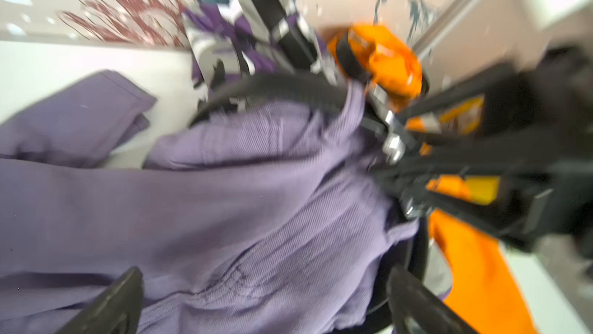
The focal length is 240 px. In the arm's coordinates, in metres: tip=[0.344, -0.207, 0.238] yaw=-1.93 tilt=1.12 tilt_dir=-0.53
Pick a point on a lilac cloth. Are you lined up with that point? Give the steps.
Lilac cloth: at (247, 220)
Spot straight below the gripper: (217, 301)
Gap right in the image ≈ 0.009 m
Gap up in the image ≈ 0.043 m
Image right, in the arm's axes = (cos(yaw), sin(yaw)) = (cos(-1.93), sin(-1.93)) = (-0.352, -0.936)
Image up, in the arm's axes = (-sin(yaw), cos(yaw)) = (0.936, -0.352)
Move = gap right * image right + gap up * image up = 0.009 * (-0.352, -0.936) + 0.043 * (0.936, -0.352) = (0.037, -0.024) m
New position = tip + move = (0.344, -0.207) + (0.037, -0.024) = (0.381, -0.231) m
Distance to move = sqrt(0.037^2 + (-0.024)^2) = 0.044 m
Lined up (within 0.02 m)? 0.044 >= 0.02, so no
